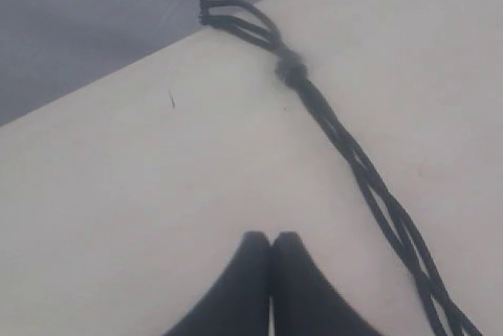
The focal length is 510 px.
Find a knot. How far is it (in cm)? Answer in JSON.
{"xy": [290, 69], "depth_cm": 52.5}
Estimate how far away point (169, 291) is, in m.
0.41
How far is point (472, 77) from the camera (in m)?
0.49
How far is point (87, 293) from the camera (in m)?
0.42
